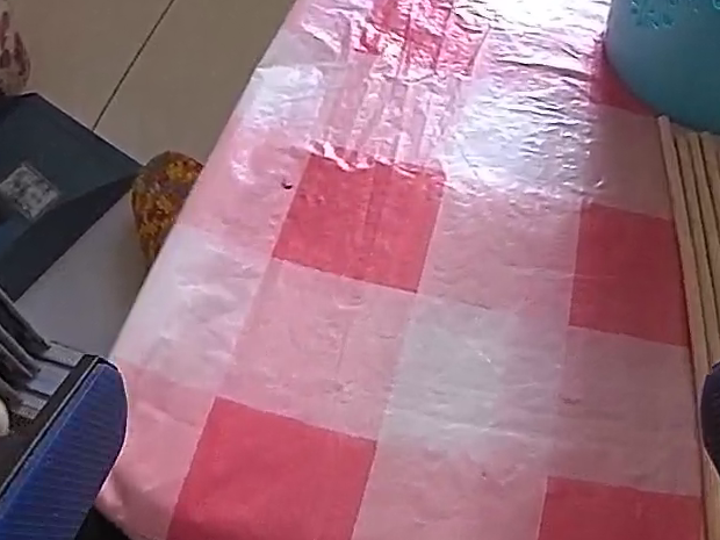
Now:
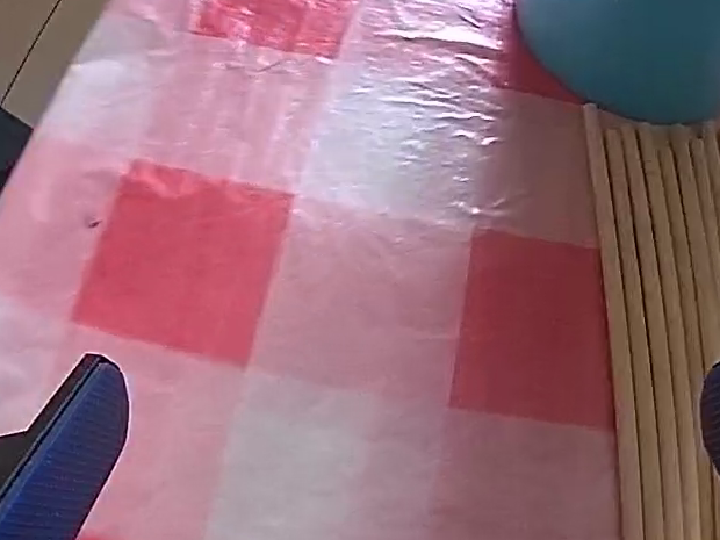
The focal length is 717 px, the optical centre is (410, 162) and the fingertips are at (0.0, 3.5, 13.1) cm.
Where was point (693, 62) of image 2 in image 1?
out of view
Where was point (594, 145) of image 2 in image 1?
[667, 147]
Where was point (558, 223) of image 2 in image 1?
[643, 201]
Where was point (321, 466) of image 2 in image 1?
[476, 366]
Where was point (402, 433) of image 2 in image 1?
[536, 344]
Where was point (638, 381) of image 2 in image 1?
[706, 316]
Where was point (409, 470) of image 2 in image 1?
[541, 371]
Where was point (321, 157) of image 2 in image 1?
[464, 146]
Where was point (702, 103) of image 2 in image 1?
out of view
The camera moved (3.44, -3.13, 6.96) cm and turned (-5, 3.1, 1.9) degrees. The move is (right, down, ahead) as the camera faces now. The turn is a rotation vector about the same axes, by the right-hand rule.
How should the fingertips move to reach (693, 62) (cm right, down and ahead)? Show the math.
Same point in image 1: out of view, so can't triangulate
Depth ~ 21.7 cm
Right of the camera ~ 9.2 cm
Down from the camera ~ -3.2 cm
From the fingertips = (right, down, depth) - fingertips = (9.2, -3.2, 21.7) - (0.0, 3.5, 13.1) = (9.2, -6.7, 8.6) cm
Between the fingers? no
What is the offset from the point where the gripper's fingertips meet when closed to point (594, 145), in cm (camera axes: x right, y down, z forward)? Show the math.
Same point in image 1: (667, 147)
Lens distortion: small
Corrected for the turn = (667, 147) rotated by (5, -3.1, -1.9) degrees = (624, 77)
Parallax in y = 77 - 145 = -68 px
Pixels from centre = 77 - 162 = -85 px
Depth = (focal length * move down - pixels from centre * move ahead) / parallax = (717 * (-3.13) - (-85) * 6.96) / (-68) = (-2244.21 - (-591.6)) / (-68) = -1652.61 / (-68) = 24.3 cm
Right of the camera ~ 6.4 cm
Down from the camera ~ -0.6 cm
From the fingertips = (right, down, depth) - fingertips = (6.4, -0.6, 24.3) - (0.0, 3.5, 13.1) = (6.4, -4.1, 11.2) cm
Between the fingers? no
